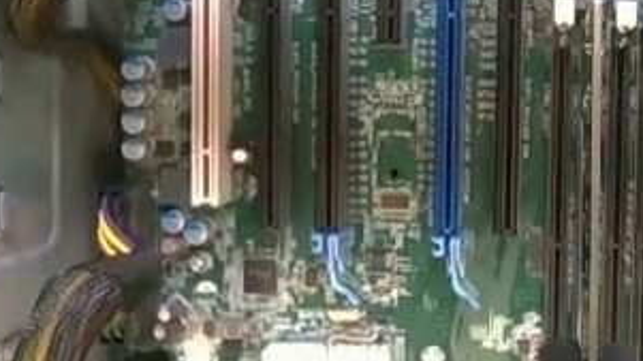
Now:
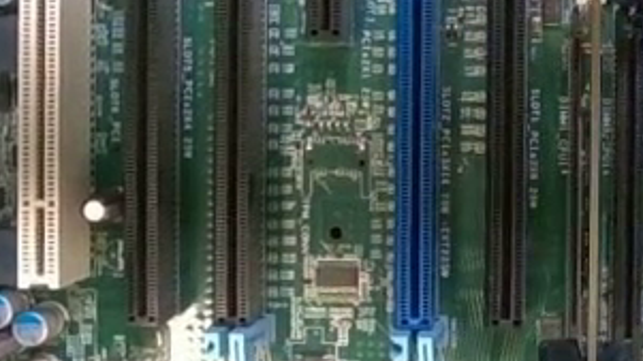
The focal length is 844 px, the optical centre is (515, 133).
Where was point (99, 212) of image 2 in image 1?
[242, 157]
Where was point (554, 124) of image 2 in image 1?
[540, 102]
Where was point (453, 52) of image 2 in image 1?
[474, 53]
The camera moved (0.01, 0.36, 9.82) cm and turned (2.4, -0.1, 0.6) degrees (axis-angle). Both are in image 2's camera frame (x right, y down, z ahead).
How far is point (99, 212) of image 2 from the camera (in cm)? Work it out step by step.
Same point in image 1: (242, 157)
Lens distortion: small
Without the rotation = (242, 157) rotated by (-2.4, 0.1, -0.6) degrees = (243, 195)
Shift in x = 243 - 99 = 144 px
Pixels from centre = 243 - 515 = -272 px
Depth = (focal length · move right - pixels from centre · move ahead) / shift = (844 · 0.01 - (-272) · 9.82) / 144 = (8.44 - (-2671.04)) / 144 = 2679.48 / 144 = 18.6 cm
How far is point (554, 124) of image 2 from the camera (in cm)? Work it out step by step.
Same point in image 1: (540, 102)
Lens distortion: small
Without the rotation = (540, 102) rotated by (-2.4, 0.1, -0.6) degrees = (541, 137)
Shift in x = 541 - 554 = -13 px
Pixels from centre = 541 - 515 = 26 px
Depth = (focal length · move right - pixels from centre · move ahead) / shift = (844 · 0.01 - 26 · 9.82) / (-13) = (8.44 - 255.32) / (-13) = -246.88 / (-13) = 19.0 cm
